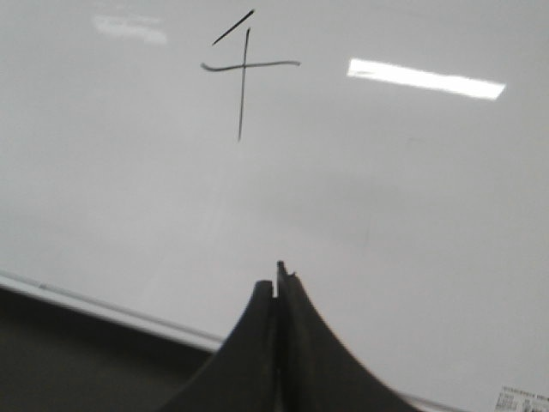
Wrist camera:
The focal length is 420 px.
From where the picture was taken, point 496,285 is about 38.8 centimetres away.
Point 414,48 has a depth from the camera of 35.9 centimetres.
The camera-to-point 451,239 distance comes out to 38.8 centimetres.
